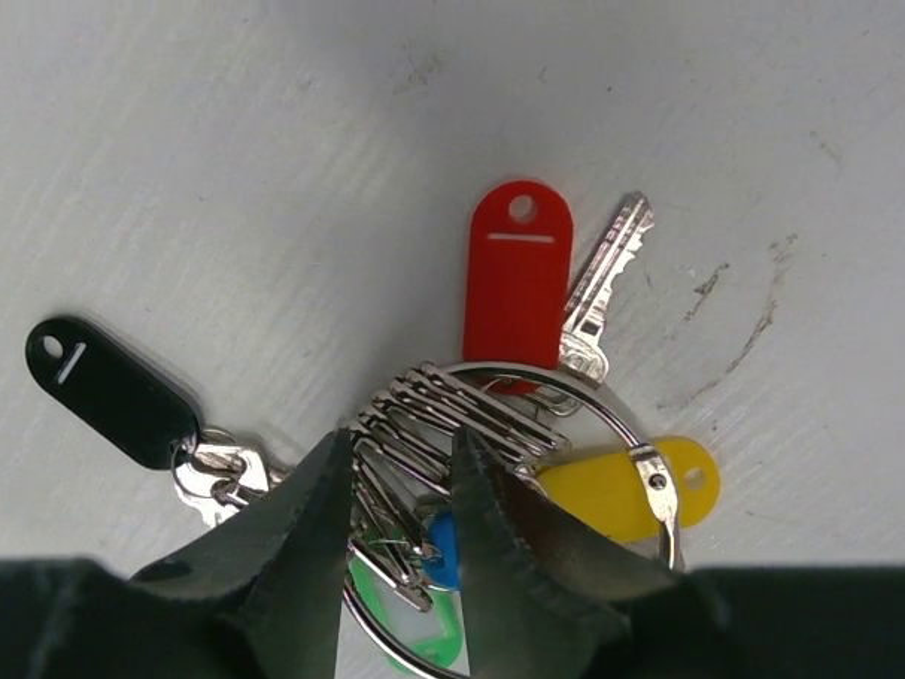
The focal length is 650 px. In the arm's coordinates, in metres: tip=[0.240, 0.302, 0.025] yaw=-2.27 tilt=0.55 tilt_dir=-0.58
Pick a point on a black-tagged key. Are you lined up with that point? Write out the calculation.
Black-tagged key: at (85, 372)
Going straight down, the gripper lands at: (401, 428)
Error right in the picture: about -0.077 m
Error up in the picture: about 0.012 m
Picture right, in the arm's axes = (cos(yaw), sin(yaw)) = (cos(-2.27), sin(-2.27)) = (-0.644, -0.765)
Picture up, in the arm's axes = (-sin(yaw), cos(yaw)) = (0.765, -0.644)
Move = error right * picture right + error up * picture up = -0.077 * (-0.644, -0.765) + 0.012 * (0.765, -0.644) = (0.059, 0.051) m
Target = tip + move = (0.240, 0.302) + (0.059, 0.051) = (0.299, 0.353) m
Length of the move = sqrt(0.059^2 + 0.051^2) = 0.078 m
Lined up (within 0.02 m)? 0.078 >= 0.02, so no
